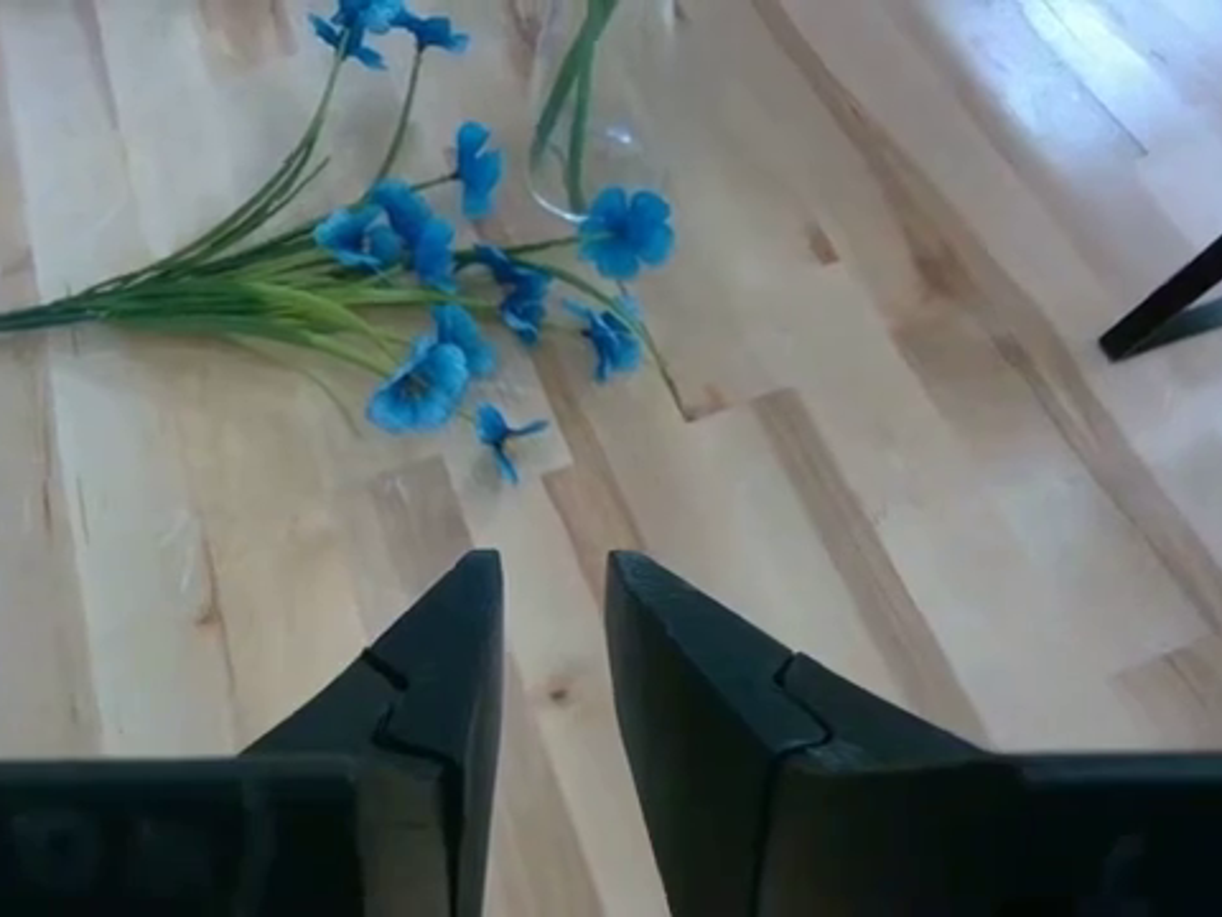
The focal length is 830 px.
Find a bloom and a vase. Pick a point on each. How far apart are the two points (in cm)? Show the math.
Bloom: pixel (630, 238), depth ≈ 32.5 cm
Vase: pixel (617, 80), depth ≈ 36.8 cm
Difference in the image plane ≈ 8.2 cm
Depth difference = 36.8 - 32.5 = 4.3 cm
Distance = √(difference in the image plane² + depth difference²) = √(8.2² + 4.3²) = 9.3 cm
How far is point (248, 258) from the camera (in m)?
0.327
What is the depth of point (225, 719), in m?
0.266
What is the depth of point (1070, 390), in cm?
30.1
